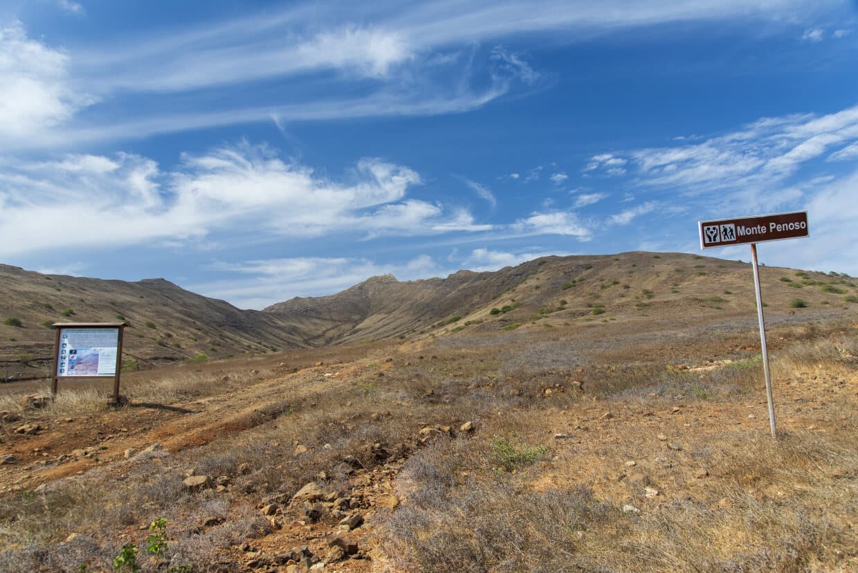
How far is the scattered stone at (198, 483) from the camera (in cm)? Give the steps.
Edges: (182, 483), (211, 481)
Real size ~ 39.0 cm
Size in the image = sqrt((211 - 182)**2 + (483 - 481)**2) = 29 px
Focal length ~ 450 px
Distance = focal length * real size / size in the image = 450 * 39.0 / 29 = 605.2 cm
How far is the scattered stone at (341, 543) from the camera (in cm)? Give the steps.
Edges: (327, 537), (358, 550)
Real size ~ 31.8 cm
Size in the image = sqrt((358 - 327)**2 + (550 - 537)**2) = 34 px
Distance = focal length * real size / size in the image = 450 * 31.8 / 34 = 420.9 cm
